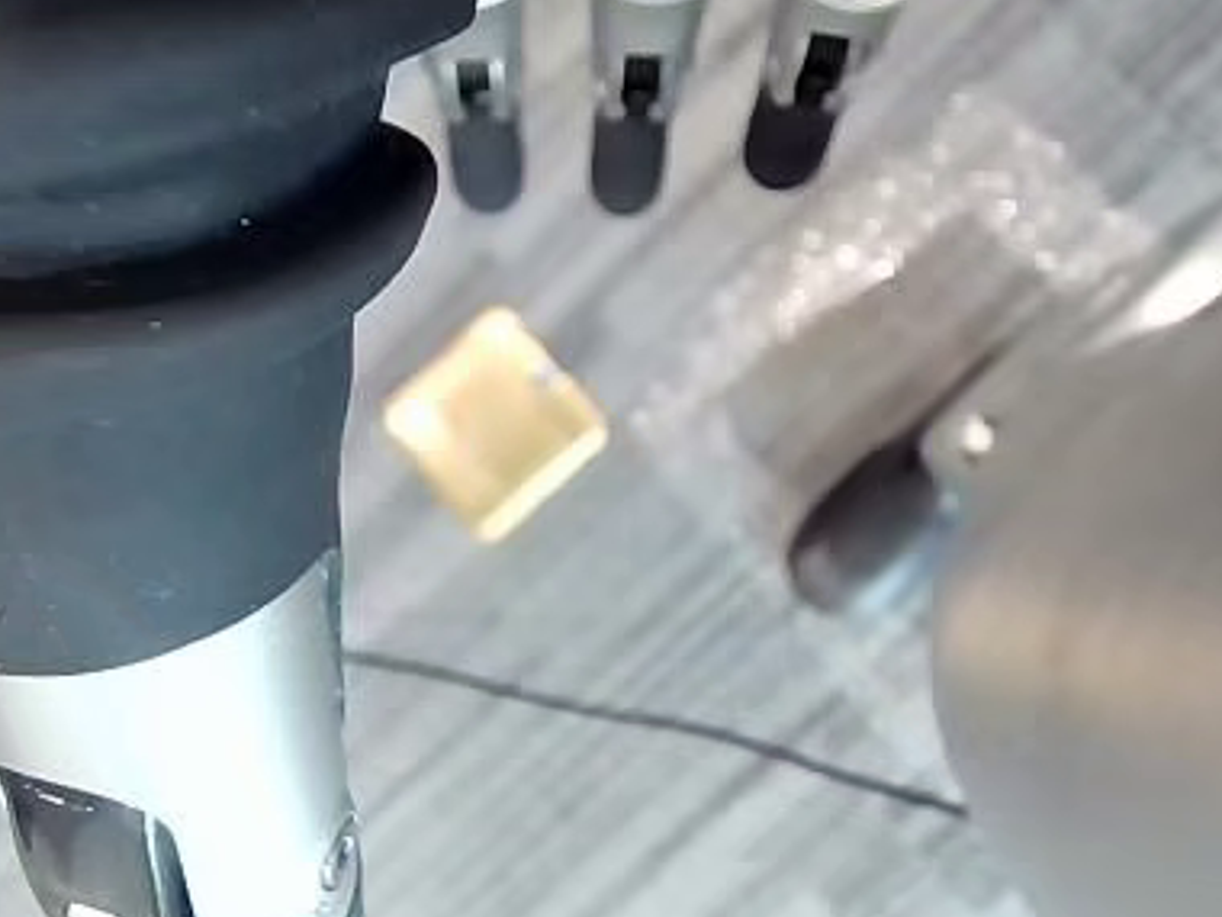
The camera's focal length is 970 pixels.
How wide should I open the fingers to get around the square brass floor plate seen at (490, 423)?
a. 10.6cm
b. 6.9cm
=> a
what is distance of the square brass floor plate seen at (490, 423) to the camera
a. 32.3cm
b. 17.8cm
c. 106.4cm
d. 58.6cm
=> d
